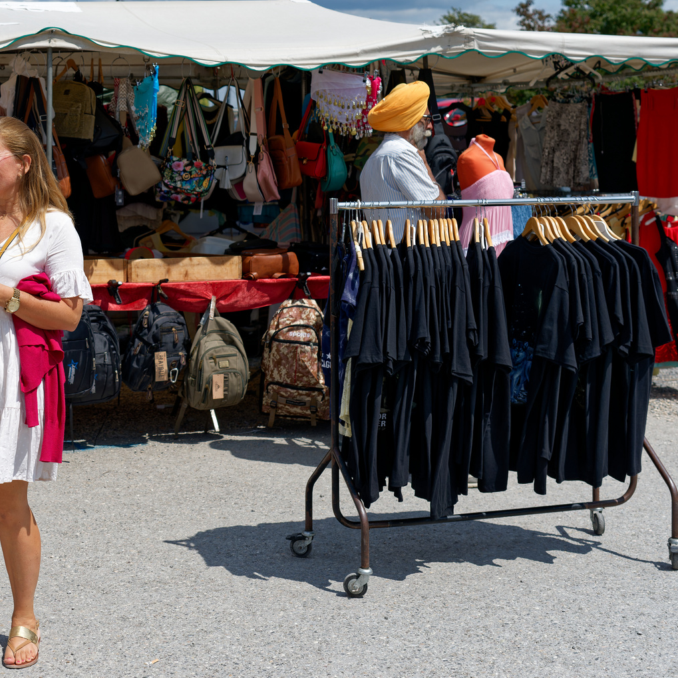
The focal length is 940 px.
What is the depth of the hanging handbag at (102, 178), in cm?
708.6
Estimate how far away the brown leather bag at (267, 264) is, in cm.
620.3
